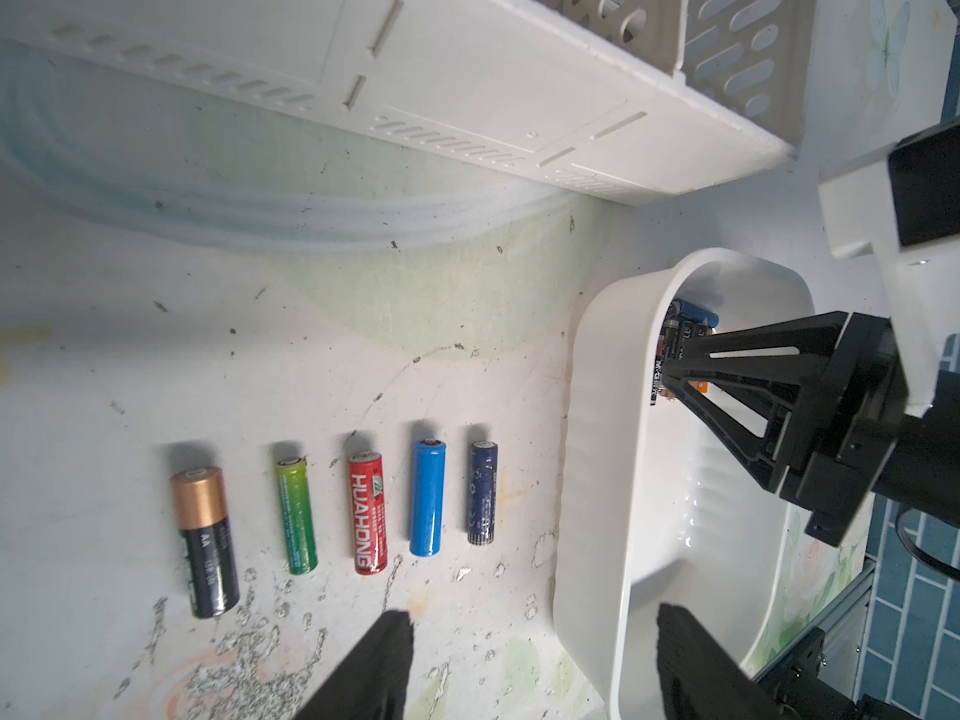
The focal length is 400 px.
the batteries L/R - left
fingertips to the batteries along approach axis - 6.3 cm
